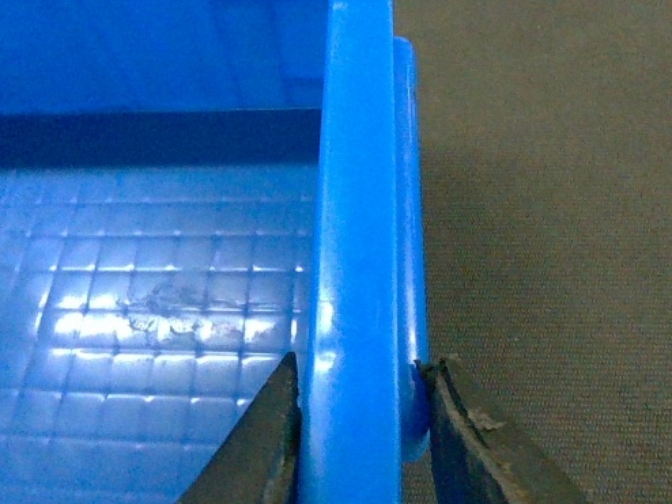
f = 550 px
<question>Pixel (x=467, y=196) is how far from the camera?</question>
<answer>Around 30.5 centimeters.</answer>
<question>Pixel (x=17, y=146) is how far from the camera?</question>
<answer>Around 32.7 centimeters.</answer>
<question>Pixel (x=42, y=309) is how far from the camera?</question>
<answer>Around 27.5 centimeters.</answer>
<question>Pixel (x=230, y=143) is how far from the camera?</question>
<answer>Around 31.5 centimeters.</answer>
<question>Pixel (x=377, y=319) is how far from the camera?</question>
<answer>Around 8.8 centimeters.</answer>
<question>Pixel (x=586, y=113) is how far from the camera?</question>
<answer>Around 33.1 centimeters.</answer>
